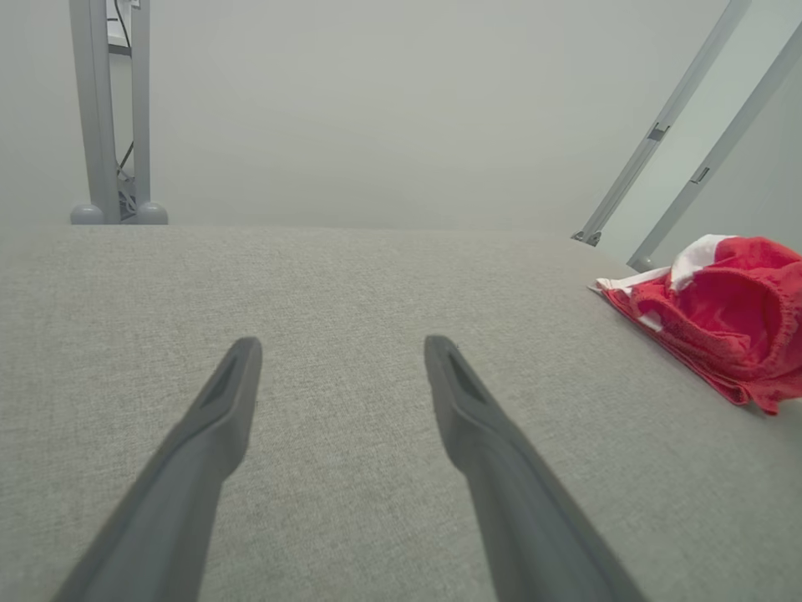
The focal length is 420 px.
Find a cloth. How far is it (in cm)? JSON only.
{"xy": [768, 341], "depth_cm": 29.8}
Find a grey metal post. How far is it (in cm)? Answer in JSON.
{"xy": [84, 34], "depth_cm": 41.4}
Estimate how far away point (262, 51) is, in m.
0.50
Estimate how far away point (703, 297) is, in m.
0.35
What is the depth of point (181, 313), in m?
0.22
